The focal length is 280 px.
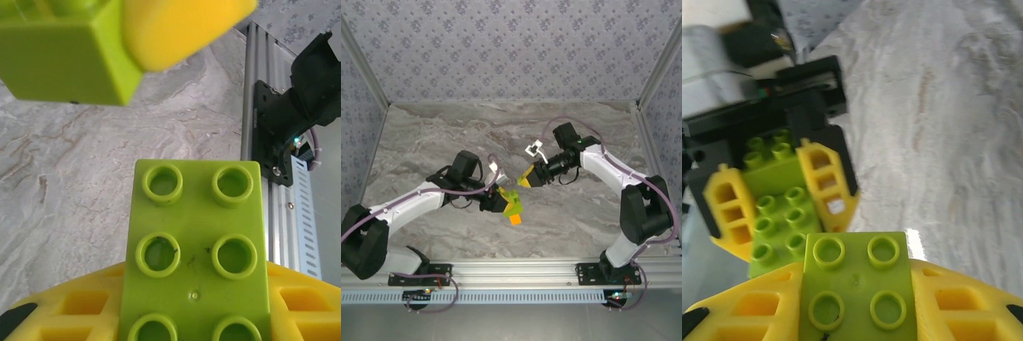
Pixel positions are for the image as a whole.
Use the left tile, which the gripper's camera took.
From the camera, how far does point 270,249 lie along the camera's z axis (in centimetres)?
31.9

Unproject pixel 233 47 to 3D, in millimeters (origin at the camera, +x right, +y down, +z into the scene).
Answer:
(116, -227, 506)

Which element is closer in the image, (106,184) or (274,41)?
(106,184)

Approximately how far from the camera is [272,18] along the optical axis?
0.59 m

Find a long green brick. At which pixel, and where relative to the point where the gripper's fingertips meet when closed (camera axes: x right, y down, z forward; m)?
(196, 263), offset (-0.002, -0.015, -0.033)

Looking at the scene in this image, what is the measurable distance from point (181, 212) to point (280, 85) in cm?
54.1

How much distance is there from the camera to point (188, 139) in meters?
0.34

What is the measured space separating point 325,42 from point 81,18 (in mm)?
357

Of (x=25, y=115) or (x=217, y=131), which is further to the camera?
(x=217, y=131)

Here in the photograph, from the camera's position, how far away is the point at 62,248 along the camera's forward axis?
0.21 meters

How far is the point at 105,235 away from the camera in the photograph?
0.771 feet

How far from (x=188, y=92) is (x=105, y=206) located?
205 millimetres

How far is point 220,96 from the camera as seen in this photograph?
1.348ft

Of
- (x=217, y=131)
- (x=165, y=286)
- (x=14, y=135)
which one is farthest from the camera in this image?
(x=217, y=131)

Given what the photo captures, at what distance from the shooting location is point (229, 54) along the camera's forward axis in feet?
1.60

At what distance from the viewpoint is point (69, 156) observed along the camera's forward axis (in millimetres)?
252

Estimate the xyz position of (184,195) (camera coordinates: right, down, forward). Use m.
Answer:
(0.004, 0.006, 0.066)

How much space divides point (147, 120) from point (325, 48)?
0.753 ft
